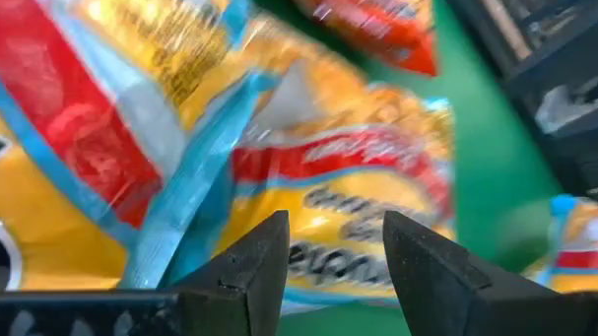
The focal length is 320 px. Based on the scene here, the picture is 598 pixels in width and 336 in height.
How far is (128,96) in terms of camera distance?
76mm

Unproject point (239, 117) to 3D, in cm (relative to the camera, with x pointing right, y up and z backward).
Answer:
(-1.8, 1.5, -9.6)

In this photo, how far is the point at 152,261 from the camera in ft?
0.273

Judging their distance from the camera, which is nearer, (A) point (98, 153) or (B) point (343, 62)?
(A) point (98, 153)

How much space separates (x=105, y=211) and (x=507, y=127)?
0.359 m

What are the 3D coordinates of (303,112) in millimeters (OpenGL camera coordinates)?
(2, 21, -122)

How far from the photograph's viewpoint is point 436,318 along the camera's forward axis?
6.9cm

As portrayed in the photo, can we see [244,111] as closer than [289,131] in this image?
Yes

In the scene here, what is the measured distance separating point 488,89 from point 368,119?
0.266 meters

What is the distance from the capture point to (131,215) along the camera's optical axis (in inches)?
3.11

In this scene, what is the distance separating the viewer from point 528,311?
0.143 feet

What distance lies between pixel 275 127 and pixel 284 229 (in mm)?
42

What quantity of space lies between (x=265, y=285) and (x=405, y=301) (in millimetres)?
41

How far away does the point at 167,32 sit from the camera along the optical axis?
83mm

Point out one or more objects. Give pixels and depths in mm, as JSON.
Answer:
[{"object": "yellow packet", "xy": [365, 205], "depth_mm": 122}]

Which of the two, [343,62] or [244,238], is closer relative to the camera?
[244,238]

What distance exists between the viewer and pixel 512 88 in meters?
0.143

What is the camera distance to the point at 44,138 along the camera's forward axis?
69mm
